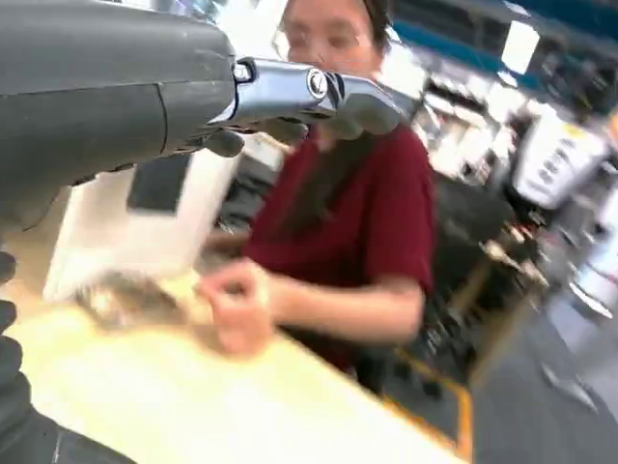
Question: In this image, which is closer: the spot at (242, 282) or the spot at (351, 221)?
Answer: spot at (242, 282)

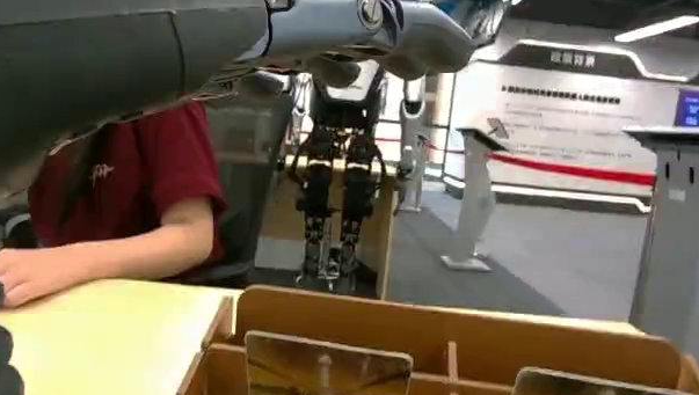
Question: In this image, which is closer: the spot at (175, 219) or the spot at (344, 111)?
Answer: spot at (175, 219)

